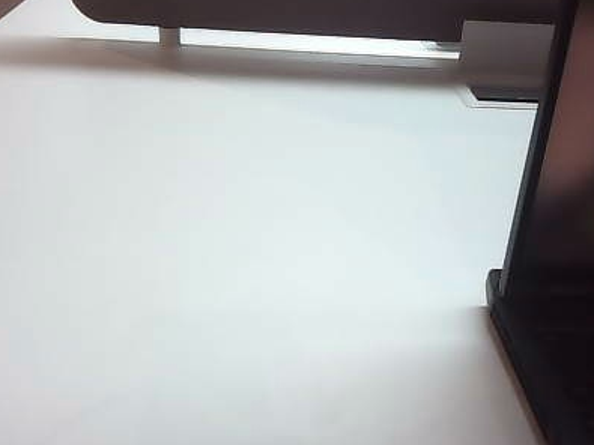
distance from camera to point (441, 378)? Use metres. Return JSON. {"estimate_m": 0.32}
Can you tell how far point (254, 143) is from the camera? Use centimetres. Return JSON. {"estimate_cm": 55}
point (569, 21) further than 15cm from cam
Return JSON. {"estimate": true}
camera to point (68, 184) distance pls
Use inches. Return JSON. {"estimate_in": 19}
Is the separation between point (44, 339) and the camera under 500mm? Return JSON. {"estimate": true}
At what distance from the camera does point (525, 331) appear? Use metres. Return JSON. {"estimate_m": 0.33}
